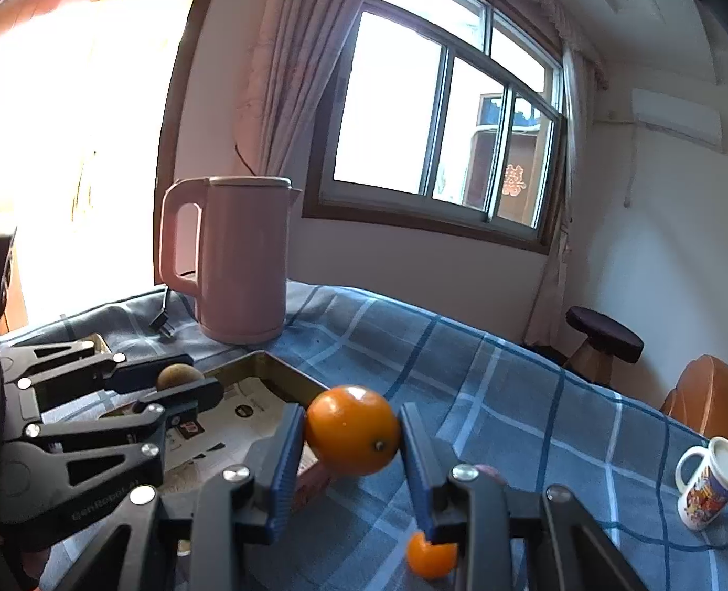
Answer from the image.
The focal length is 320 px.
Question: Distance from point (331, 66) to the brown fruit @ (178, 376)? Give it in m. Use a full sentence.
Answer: The Euclidean distance from the brown fruit @ (178, 376) to point (331, 66) measures 1.127 m.

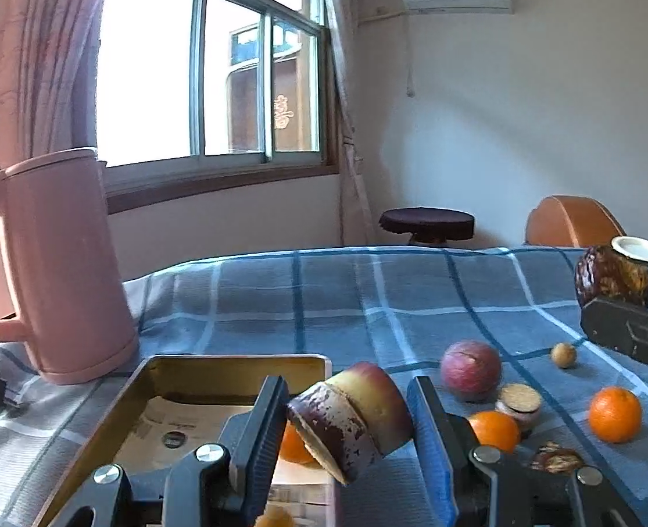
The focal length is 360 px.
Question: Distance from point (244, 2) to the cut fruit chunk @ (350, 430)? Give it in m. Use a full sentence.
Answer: The Euclidean distance from the cut fruit chunk @ (350, 430) to point (244, 2) measures 2.059 m.

